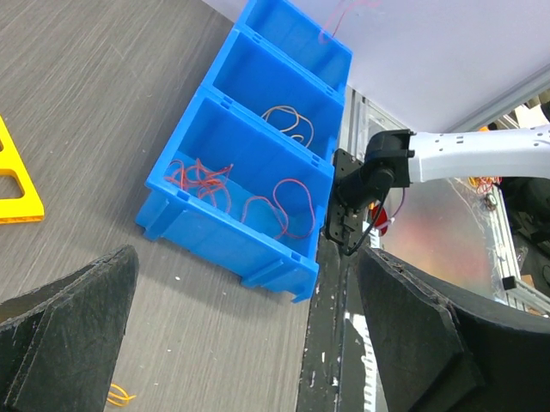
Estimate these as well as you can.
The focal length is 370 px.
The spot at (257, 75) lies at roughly 568 millimetres from the camera.
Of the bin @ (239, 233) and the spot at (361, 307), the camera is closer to the bin @ (239, 233).
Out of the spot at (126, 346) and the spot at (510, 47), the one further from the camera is the spot at (510, 47).
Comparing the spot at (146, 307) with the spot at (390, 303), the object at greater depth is the spot at (146, 307).
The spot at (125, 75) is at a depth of 516 millimetres.
